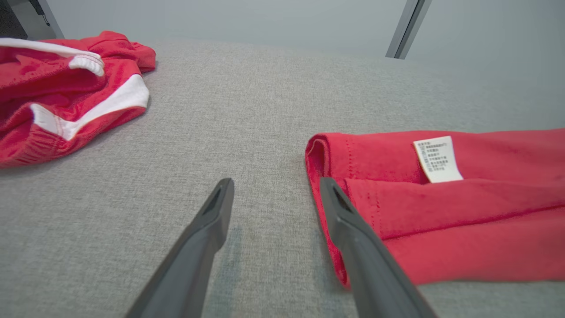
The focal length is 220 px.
- How much distance separates the camera from the surface at (145, 275)? Use cm. Roughly is fine. Number only.
= 11
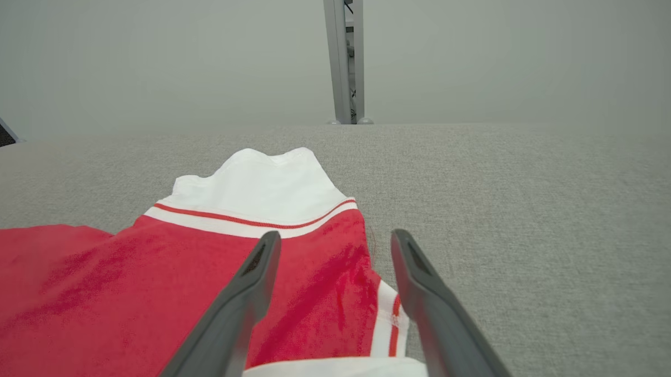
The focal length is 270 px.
- How much distance separates the camera from the surface at (332, 320)? Use cm. Roughly is fine. Number only.
= 14
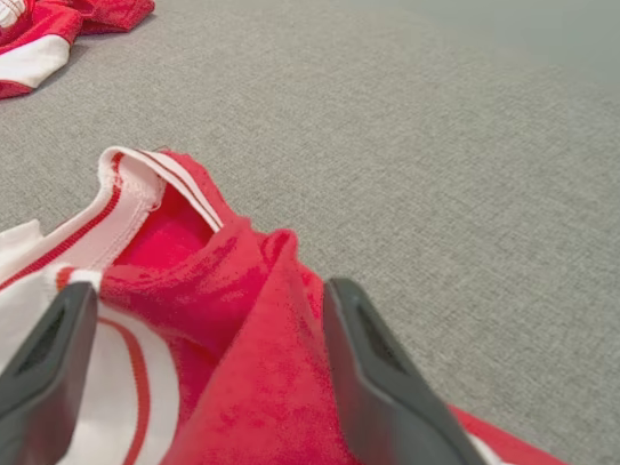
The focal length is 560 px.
- How much distance separates the camera from the surface at (475, 237)? Use cm. Roughly is fine. Number only.
= 23
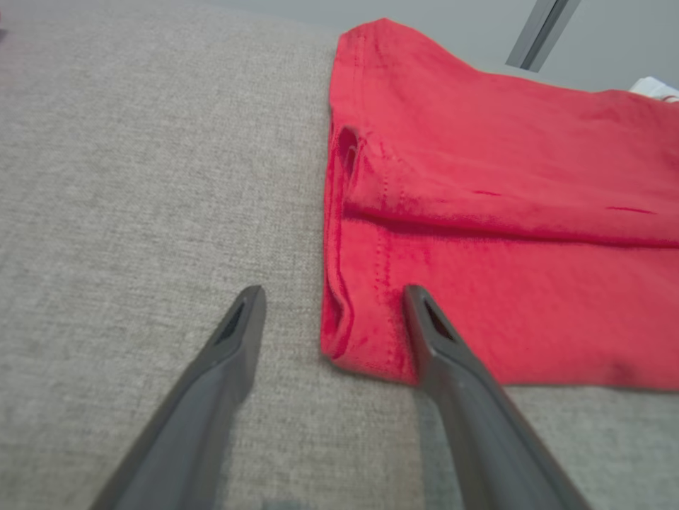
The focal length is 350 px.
- How much distance separates the camera from the surface at (659, 204)? Use cm. Roughly is fine. Number only.
= 15
